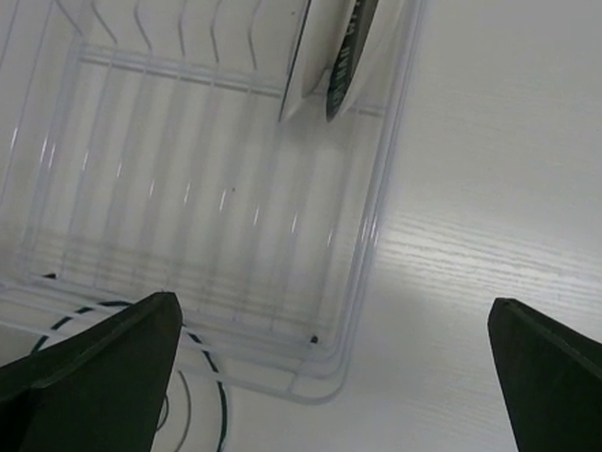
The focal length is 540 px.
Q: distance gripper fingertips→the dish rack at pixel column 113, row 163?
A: roughly 371 millimeters
